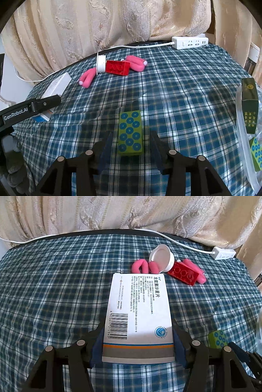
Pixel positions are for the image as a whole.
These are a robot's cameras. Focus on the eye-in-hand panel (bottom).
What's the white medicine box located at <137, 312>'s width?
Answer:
2.5 inches
